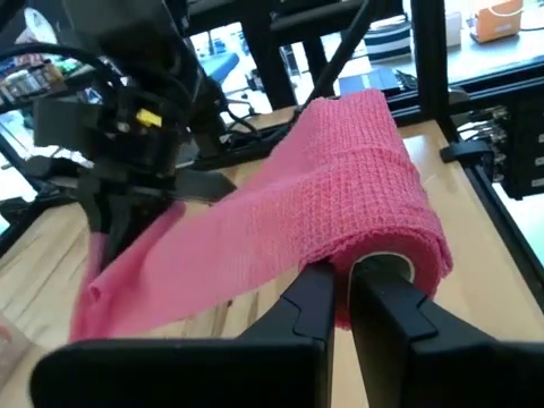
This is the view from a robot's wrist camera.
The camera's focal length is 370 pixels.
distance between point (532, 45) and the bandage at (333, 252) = 3042 mm
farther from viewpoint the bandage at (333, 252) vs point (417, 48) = point (417, 48)
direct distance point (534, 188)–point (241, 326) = 542 mm
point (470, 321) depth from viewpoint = 291 mm
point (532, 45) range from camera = 2338 mm
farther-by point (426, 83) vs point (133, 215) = 235 mm
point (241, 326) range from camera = 371 mm
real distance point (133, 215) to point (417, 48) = 433 mm
